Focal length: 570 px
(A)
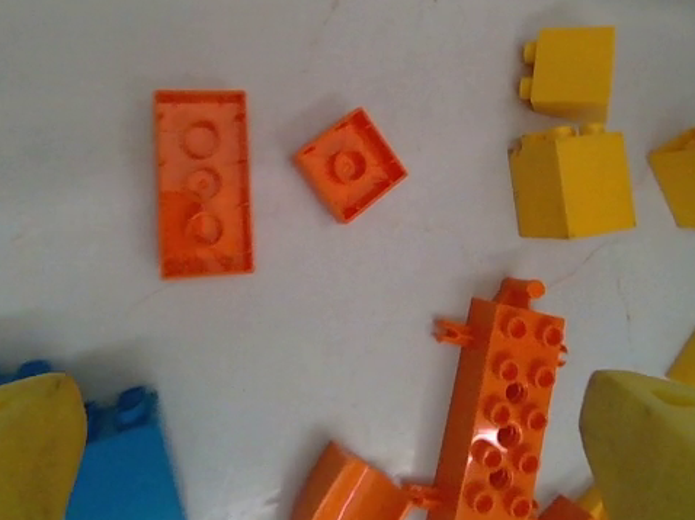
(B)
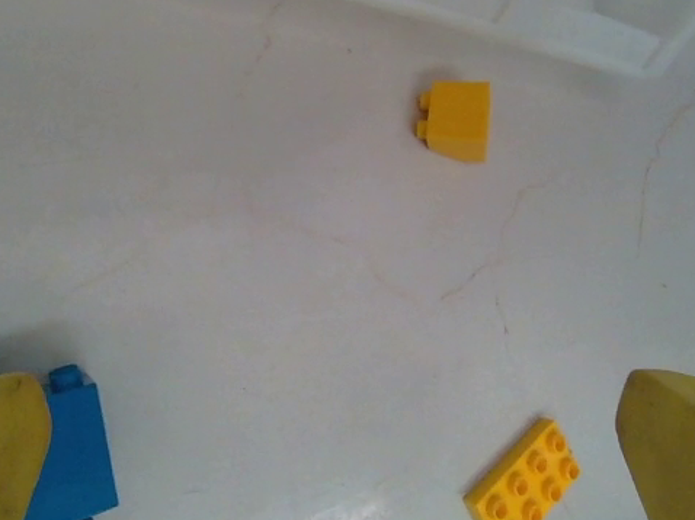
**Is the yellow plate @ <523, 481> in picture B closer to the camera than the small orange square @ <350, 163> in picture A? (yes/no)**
No.

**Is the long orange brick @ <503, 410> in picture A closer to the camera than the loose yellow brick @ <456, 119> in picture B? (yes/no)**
Yes.

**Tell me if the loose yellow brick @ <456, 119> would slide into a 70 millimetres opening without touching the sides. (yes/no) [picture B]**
Yes.

